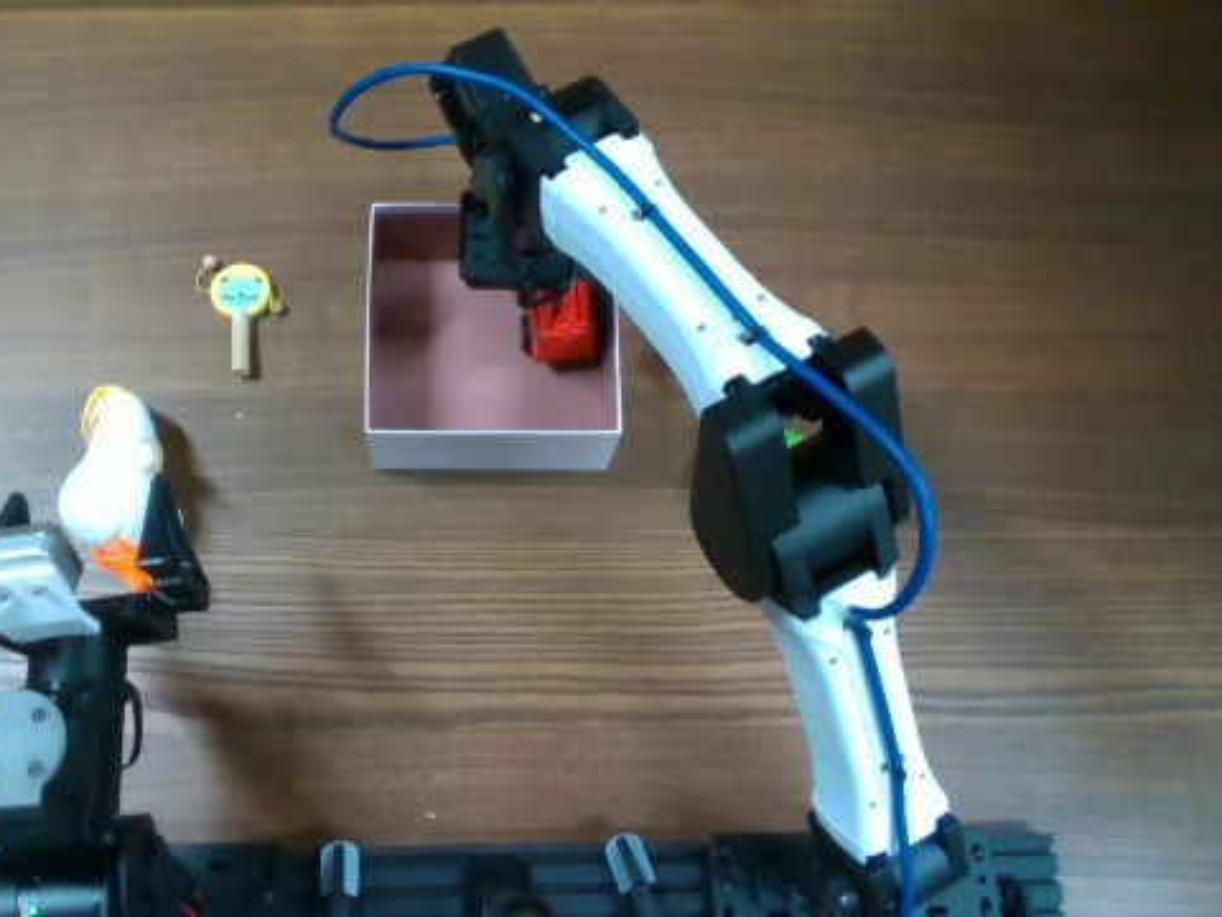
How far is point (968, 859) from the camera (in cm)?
69.0
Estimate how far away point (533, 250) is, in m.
0.78
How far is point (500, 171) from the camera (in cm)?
65.5
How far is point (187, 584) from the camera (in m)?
0.71
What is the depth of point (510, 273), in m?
0.83
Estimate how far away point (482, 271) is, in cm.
82.8
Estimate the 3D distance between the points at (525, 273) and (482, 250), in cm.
3.5
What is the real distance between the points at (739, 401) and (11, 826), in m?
0.41
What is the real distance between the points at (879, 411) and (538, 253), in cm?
29.9
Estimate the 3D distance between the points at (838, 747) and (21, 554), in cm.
51.5
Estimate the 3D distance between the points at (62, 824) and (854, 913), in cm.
46.0
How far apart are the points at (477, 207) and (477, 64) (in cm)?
13.3
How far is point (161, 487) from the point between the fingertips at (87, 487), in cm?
5.5
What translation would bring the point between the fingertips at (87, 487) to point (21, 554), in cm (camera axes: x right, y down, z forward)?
-4.3, 4.3, 0.1
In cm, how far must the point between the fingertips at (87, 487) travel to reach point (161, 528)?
8.1
